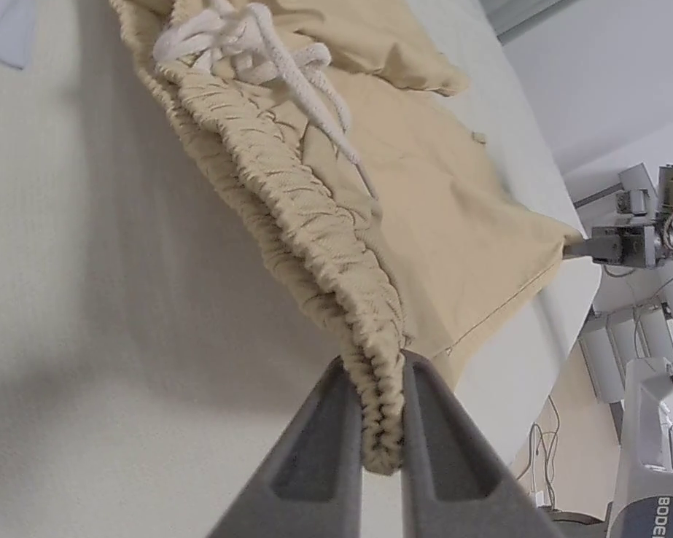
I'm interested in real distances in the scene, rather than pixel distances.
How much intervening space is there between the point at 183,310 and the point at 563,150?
2317mm

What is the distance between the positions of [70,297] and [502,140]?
2.105ft

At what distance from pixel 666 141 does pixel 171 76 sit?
114.14 inches

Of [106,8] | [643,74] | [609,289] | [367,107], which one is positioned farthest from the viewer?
[609,289]

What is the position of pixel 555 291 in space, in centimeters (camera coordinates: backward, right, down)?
(-56.3, 34.9, 5.2)

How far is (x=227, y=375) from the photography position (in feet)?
0.53

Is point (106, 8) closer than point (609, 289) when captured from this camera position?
Yes

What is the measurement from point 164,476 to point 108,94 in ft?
0.51

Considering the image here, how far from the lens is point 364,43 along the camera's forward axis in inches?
9.95

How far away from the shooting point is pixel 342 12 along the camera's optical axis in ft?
0.82

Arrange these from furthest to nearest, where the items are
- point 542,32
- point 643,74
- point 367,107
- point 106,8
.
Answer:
1. point 542,32
2. point 643,74
3. point 367,107
4. point 106,8

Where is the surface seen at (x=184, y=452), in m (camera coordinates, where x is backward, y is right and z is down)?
(-0.141, -0.058, 0.072)

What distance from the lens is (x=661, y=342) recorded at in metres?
1.87

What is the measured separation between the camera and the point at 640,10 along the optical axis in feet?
4.35

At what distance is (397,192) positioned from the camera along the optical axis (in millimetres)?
268

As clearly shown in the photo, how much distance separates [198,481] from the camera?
141 millimetres

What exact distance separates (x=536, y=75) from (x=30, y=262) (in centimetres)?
236.6

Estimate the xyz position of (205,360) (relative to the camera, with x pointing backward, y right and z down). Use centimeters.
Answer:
(-15.7, -5.3, 3.9)

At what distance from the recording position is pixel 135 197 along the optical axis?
14.8 centimetres

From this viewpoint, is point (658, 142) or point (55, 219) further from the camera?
point (658, 142)

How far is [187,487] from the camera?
0.451ft

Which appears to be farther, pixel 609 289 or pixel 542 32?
pixel 609 289

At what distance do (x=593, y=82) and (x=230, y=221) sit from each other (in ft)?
7.49
